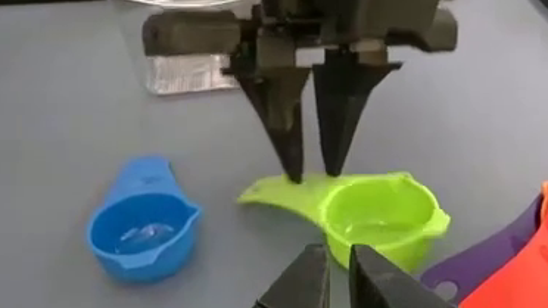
The camera is separated from point 257,248 by 0.298 m.
The camera is separated from point 156,201 by 0.305 m.
The camera is separated from point 542,305 by 0.186 m.
The camera is separated from point 513,214 by 0.306 m.
The camera is separated from point 46,2 by 0.672 m.
The camera is separated from point 205,167 by 0.366 m.
Point 215,208 has a depth from the camera of 0.330 m.
